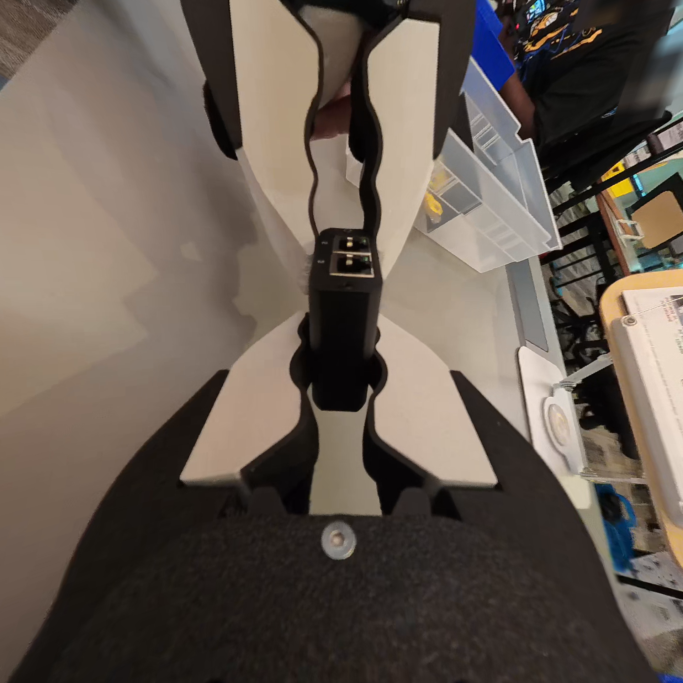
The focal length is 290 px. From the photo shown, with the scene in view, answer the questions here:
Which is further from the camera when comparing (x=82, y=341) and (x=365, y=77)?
(x=82, y=341)

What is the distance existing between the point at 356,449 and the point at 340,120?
0.697ft

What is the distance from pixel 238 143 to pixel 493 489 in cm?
12.3

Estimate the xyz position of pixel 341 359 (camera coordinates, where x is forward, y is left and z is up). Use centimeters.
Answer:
(9.7, 0.0, -0.6)

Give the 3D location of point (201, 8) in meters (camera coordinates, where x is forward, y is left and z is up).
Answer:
(0.083, 0.040, 0.096)

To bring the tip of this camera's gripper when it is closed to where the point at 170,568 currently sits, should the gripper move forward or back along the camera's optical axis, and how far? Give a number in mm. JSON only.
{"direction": "back", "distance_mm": 98}

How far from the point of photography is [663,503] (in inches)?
10.71

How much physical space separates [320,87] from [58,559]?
0.684 feet

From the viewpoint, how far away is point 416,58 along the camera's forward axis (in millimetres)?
99

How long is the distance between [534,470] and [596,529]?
57.0 centimetres

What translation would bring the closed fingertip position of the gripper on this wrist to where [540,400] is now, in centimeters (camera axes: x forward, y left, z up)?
(29.8, -30.7, -10.2)

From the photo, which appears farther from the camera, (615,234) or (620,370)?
(615,234)

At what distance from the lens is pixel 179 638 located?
0.039 metres

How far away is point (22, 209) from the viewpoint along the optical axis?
0.143 meters

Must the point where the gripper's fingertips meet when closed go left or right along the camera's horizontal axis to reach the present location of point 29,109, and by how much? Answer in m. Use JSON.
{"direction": "left", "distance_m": 0.170}

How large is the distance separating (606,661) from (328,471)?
17.8 centimetres

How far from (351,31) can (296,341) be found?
0.120 metres

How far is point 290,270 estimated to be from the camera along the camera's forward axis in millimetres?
118

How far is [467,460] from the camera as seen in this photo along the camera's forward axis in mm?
66

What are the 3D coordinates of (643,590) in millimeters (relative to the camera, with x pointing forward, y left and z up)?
(1501, -1581, -1304)

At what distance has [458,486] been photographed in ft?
0.202

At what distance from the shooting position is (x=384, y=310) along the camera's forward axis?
0.942 ft

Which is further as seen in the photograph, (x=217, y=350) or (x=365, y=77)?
(x=217, y=350)

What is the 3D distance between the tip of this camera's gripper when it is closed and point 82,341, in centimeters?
13.0

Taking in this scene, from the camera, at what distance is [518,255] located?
393mm

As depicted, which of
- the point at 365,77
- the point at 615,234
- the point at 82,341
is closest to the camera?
the point at 365,77

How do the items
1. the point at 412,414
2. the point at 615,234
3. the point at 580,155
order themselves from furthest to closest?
the point at 615,234 > the point at 580,155 > the point at 412,414
